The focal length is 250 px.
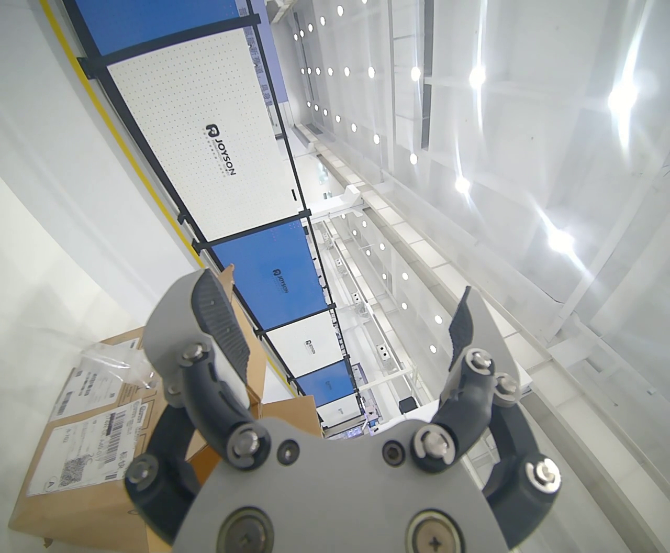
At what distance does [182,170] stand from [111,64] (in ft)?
2.558

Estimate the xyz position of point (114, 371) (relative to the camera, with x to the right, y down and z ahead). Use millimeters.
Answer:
(-275, 114, 287)

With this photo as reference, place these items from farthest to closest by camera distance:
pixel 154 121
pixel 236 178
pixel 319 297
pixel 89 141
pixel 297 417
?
pixel 319 297
pixel 236 178
pixel 154 121
pixel 89 141
pixel 297 417

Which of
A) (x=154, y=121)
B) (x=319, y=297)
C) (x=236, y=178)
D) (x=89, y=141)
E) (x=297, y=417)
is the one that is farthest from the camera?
(x=319, y=297)

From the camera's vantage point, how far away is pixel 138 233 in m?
1.613

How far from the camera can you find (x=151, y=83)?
5.372 feet

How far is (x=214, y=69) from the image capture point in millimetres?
1707

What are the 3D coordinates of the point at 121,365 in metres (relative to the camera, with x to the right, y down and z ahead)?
(-0.270, 0.109, 0.292)

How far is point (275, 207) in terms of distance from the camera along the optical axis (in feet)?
8.176

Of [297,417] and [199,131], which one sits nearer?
[297,417]

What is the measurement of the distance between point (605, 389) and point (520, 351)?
164.1 centimetres

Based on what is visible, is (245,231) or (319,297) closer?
(245,231)

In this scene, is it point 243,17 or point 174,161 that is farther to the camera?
point 174,161

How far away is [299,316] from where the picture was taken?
3.526m

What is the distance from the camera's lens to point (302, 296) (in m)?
3.320

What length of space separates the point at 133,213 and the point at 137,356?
1823 mm

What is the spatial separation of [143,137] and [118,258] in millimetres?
1088

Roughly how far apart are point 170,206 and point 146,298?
42.05 inches

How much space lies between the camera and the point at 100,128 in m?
1.500

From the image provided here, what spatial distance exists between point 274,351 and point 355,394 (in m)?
2.334

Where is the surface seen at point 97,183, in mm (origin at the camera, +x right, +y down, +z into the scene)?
(-1419, -538, 1359)

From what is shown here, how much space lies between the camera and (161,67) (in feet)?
5.257

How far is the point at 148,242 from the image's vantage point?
169.3cm
